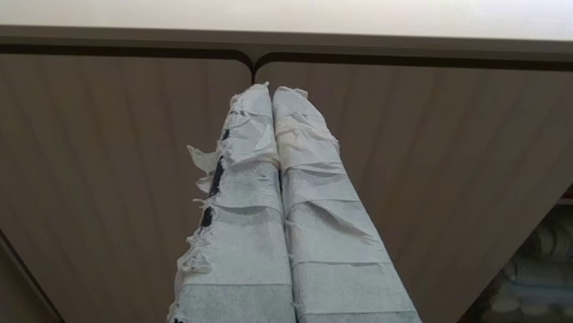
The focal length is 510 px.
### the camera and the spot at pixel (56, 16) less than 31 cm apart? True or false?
False.

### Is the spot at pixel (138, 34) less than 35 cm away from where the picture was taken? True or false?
False.

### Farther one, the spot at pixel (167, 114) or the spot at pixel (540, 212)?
The spot at pixel (540, 212).

